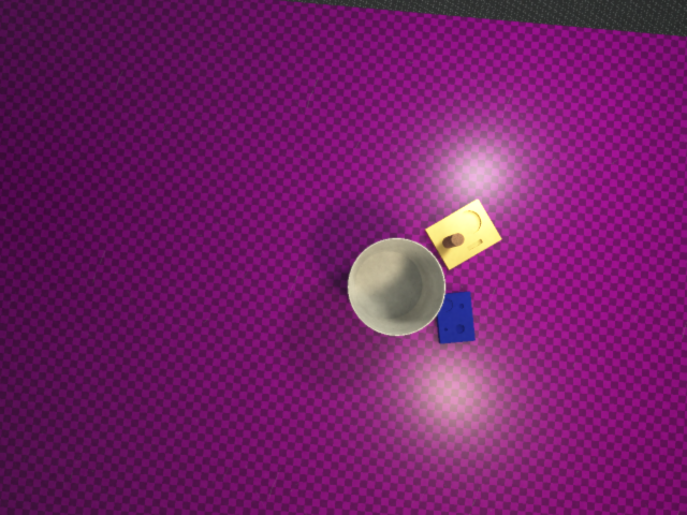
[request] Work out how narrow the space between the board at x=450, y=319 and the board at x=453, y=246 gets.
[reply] about 42 mm
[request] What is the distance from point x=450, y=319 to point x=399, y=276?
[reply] about 118 mm
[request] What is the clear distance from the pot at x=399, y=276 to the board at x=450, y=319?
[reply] about 20 mm
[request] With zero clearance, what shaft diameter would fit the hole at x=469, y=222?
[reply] about 43 mm
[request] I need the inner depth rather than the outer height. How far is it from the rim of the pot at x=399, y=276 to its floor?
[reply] about 124 mm
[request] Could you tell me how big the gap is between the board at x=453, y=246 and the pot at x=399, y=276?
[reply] about 43 mm
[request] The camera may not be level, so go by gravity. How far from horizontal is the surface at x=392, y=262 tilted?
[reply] about 0 deg
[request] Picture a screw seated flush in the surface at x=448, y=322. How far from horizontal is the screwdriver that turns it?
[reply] about 89 deg
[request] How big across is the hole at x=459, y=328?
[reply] about 16 mm
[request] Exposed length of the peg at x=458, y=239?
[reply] about 69 mm
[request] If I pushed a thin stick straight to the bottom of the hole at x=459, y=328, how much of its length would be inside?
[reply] about 6 mm
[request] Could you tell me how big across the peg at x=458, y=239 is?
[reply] about 22 mm
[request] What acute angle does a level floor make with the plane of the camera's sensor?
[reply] about 2 deg
